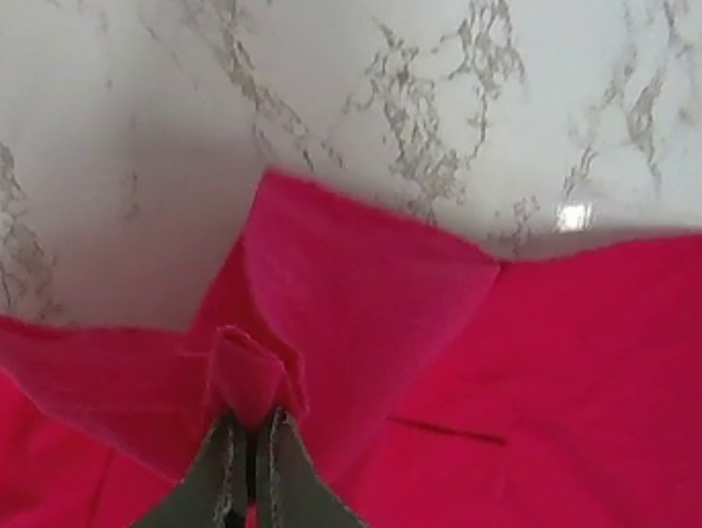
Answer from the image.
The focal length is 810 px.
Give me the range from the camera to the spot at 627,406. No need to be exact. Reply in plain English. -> It's about 39 cm away.
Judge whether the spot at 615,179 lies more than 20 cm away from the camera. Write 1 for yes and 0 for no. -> 1
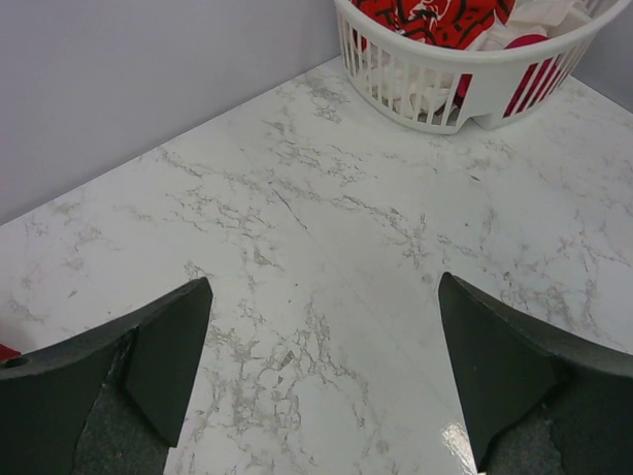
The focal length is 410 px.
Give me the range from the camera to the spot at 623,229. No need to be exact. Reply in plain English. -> It's about 50 cm away.
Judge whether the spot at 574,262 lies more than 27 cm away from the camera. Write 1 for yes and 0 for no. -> 1
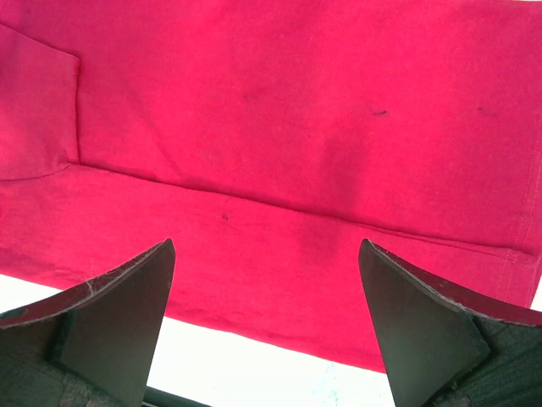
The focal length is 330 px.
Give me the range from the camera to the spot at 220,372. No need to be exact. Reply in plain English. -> It's about 31 cm away.
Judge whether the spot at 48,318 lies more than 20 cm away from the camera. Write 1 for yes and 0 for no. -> 0
